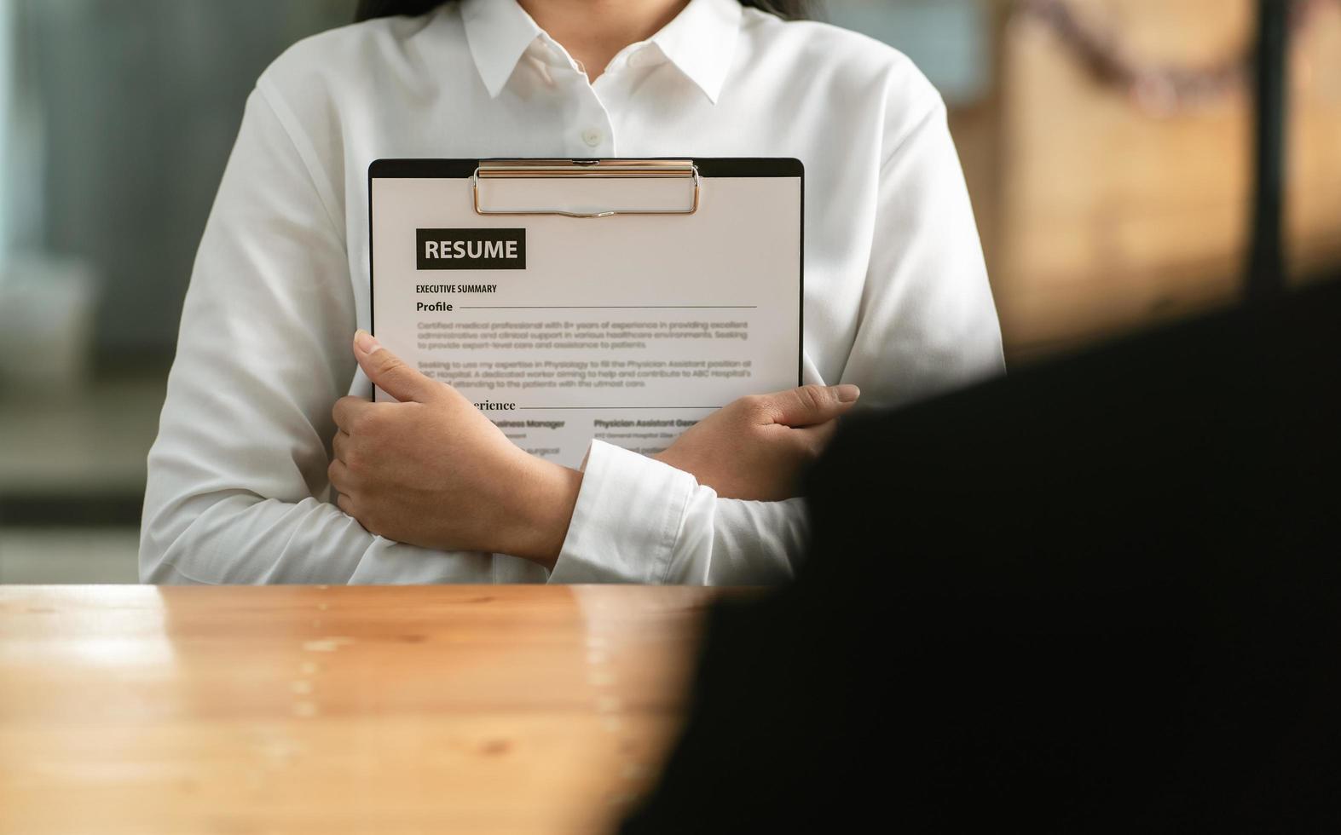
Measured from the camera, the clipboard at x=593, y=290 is 32.6 inches away.
